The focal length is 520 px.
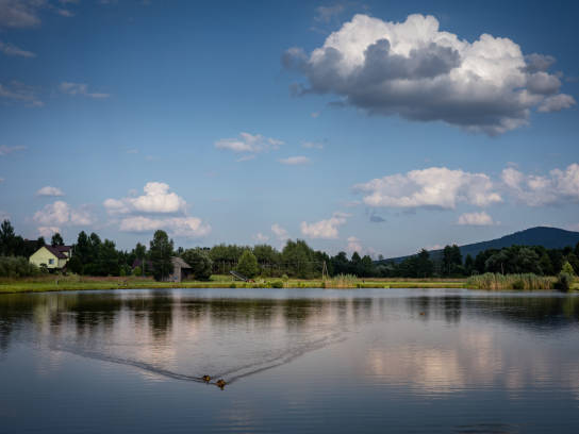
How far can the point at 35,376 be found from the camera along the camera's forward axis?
54.3ft

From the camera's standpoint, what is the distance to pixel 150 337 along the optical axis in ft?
81.2

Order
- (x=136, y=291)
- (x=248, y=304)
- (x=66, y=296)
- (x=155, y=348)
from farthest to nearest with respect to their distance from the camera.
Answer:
1. (x=136, y=291)
2. (x=66, y=296)
3. (x=248, y=304)
4. (x=155, y=348)

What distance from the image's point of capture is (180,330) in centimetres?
2748

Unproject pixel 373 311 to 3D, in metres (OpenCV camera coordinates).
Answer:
(6.66, 7.51, 41.41)

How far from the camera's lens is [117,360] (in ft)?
62.7

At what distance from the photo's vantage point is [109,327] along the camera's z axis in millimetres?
28796

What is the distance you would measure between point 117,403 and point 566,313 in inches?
1394

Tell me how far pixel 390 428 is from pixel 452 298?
51.6 meters

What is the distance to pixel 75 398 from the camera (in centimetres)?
1384

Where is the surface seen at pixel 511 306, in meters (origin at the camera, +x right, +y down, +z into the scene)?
(19.18, 7.78, 44.71)

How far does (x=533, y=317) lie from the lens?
3486 centimetres

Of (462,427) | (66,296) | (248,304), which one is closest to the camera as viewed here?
(462,427)

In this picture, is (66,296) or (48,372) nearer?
(48,372)

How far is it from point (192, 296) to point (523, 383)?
51773mm

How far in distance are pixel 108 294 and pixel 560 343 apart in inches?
2228

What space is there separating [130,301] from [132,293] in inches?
798

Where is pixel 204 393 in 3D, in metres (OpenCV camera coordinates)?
(-2.30, 4.80, 14.25)

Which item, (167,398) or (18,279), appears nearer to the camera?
(167,398)

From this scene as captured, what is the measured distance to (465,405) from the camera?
504 inches

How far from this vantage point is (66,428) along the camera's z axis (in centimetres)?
1140

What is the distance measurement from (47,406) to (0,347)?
10521 millimetres

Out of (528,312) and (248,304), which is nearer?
(528,312)
